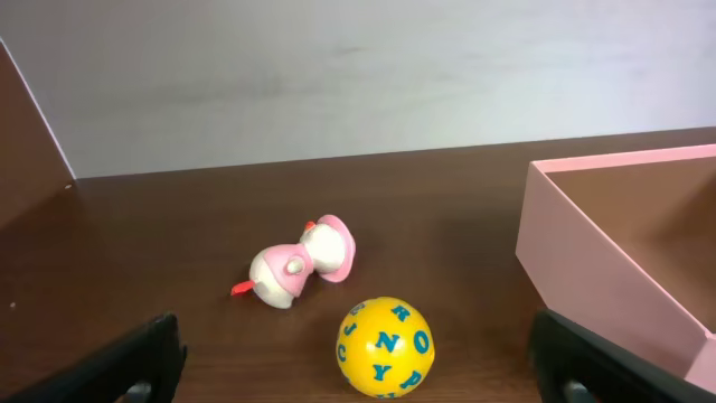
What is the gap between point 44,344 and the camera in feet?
1.05

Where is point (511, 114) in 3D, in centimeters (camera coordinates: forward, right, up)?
(58.8, 24.6, 14.3)

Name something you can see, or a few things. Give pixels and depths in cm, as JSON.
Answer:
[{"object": "duck", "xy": [303, 263], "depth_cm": 32.7}, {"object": "ball", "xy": [386, 346], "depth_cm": 23.0}]

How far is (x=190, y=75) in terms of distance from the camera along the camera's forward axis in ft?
1.88

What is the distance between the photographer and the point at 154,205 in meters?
0.53

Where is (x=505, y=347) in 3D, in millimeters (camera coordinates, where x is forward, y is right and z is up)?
(274, 110, -110)

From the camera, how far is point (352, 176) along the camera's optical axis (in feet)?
1.82

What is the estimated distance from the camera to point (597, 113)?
582 mm

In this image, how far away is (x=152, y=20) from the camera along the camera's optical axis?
1.763 feet

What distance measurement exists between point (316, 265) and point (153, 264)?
8.03 inches

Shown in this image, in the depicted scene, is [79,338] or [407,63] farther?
[407,63]

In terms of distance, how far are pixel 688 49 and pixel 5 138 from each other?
104.0 cm

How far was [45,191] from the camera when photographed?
1.992 ft

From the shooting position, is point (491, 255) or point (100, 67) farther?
point (100, 67)

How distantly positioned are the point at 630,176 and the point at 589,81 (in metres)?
0.32

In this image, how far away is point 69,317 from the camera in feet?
1.14

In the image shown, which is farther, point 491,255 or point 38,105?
point 38,105

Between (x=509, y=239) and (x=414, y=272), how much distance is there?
0.11 m
